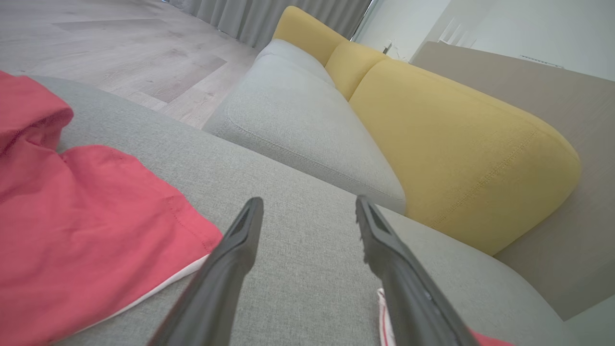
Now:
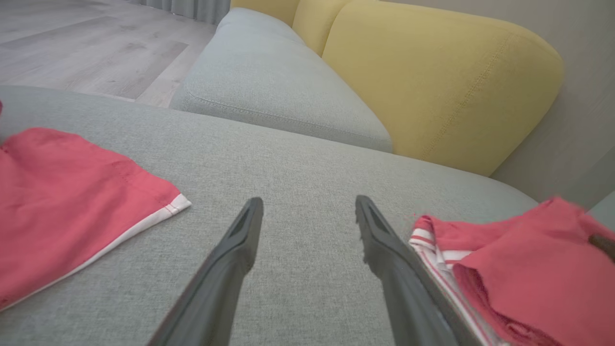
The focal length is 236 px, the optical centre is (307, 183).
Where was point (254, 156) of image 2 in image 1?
[288, 206]
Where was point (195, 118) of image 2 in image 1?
[236, 152]
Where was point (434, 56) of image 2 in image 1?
[460, 132]
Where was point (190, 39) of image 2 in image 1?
[229, 57]
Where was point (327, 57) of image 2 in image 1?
[354, 104]
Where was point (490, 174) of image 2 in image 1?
[494, 254]
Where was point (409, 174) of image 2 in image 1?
[425, 247]
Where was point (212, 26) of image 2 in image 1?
[252, 49]
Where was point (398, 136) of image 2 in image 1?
[412, 197]
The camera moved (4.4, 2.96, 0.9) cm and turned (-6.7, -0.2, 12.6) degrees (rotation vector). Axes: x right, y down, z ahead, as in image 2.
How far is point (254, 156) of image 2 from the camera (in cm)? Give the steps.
In image 1: (288, 206)
Lens distortion: small
With the camera's turn undone = (288, 206) rotated by (6.7, 0.2, -12.6) degrees = (291, 182)
Disparity in x = 291 - 254 = 37 px
Pixels from centre = 291 - 307 = -16 px
Depth = (focal length * move right - pixels from centre * move ahead) / disparity = (236 * 4.4 - (-16) * 0.9) / 37 = (1038.4 - (-14.4)) / 37 = 1052.8 / 37 = 28.5 cm
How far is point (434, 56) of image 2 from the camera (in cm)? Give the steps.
In image 1: (460, 132)
Lens distortion: small
With the camera's turn undone = (460, 132) rotated by (6.7, 0.2, -12.6) degrees = (449, 68)
Disparity in x = 449 - 434 = 15 px
Pixels from centre = 449 - 307 = 142 px
Depth = (focal length * move right - pixels from centre * move ahead) / disparity = (236 * 4.4 - 142 * 0.9) / 15 = (1038.4 - 127.8) / 15 = 910.6 / 15 = 60.7 cm
